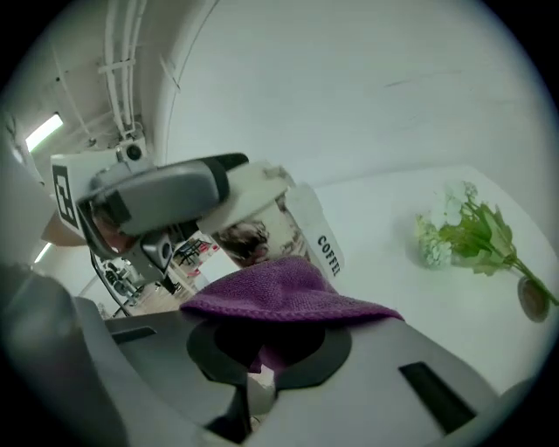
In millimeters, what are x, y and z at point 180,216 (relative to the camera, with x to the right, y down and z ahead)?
(-53, -3, 61)

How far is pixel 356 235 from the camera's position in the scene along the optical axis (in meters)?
0.262

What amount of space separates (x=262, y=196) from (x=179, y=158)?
223.1cm

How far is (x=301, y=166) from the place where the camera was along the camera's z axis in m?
0.652

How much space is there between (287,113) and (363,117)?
1.106 feet

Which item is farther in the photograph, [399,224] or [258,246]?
[399,224]

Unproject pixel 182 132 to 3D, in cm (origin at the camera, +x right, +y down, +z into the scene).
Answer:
(-107.2, -99.9, 108.9)

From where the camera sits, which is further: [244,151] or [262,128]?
[244,151]

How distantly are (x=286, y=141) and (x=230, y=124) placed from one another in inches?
17.89

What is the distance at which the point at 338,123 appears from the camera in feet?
1.422

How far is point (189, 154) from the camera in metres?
1.284

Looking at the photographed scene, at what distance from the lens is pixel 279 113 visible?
533 millimetres

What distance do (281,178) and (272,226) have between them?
3.6 cm

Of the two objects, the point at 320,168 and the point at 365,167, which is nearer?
the point at 365,167

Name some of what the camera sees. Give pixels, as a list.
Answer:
- purple cloth (287,295)

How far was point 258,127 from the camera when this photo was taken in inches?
25.26

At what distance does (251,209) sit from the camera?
0.081 metres

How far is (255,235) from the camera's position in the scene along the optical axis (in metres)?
0.089
